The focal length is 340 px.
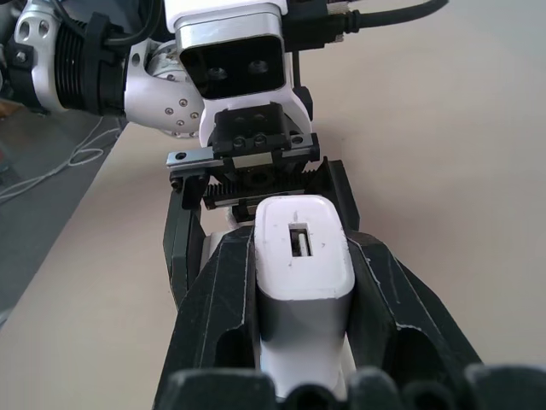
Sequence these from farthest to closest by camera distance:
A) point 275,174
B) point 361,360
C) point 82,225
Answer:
point 82,225 > point 275,174 > point 361,360

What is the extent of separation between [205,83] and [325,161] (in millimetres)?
67

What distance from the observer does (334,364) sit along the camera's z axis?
0.289 feet

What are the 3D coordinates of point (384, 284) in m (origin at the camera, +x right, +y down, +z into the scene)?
(0.023, 0.016, 0.067)

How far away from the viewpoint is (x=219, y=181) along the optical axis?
17.4cm

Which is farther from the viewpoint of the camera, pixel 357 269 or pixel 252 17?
pixel 252 17

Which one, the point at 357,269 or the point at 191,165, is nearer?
the point at 357,269

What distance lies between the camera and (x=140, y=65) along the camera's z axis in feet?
0.709

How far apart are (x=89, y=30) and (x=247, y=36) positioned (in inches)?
5.43

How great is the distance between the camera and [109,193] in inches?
11.20

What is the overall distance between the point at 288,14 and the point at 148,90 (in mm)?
114

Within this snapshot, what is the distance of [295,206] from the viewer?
0.096m

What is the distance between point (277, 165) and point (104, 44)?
0.141 metres

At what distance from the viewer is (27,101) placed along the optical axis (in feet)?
0.716

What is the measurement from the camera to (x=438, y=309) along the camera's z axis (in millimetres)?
64

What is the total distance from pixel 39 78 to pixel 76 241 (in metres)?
0.112

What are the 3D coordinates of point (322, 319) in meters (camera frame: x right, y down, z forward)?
(0.013, 0.026, 0.076)

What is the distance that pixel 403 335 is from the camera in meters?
0.060

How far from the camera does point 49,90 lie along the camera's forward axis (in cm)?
21.0

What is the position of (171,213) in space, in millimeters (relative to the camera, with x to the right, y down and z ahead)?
(-42, 4, 151)

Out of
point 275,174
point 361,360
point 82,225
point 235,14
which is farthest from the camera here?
point 82,225

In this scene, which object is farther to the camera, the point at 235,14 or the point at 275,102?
the point at 275,102
